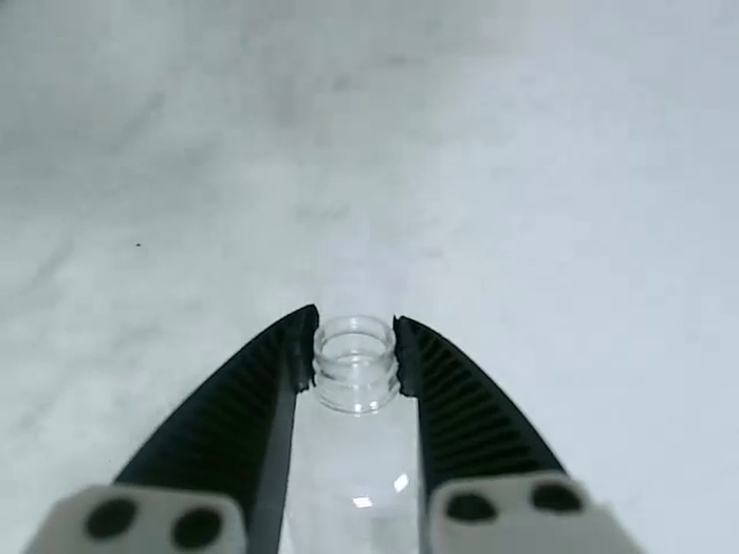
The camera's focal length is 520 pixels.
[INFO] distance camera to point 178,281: 17 cm
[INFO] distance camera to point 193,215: 17 cm
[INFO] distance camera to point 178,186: 16 cm
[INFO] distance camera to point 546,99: 19 cm
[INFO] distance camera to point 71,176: 15 cm
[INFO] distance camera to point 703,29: 20 cm
